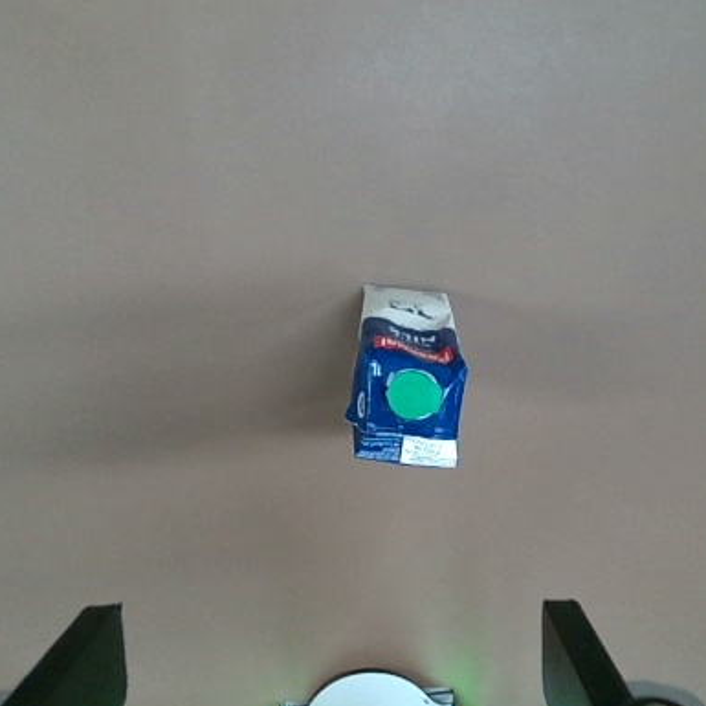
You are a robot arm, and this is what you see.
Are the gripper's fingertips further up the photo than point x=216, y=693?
Yep.

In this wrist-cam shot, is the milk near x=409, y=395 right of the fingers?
Yep.

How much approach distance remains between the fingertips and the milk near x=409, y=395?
About 29.2 cm.

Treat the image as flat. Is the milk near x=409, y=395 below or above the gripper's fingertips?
Above.

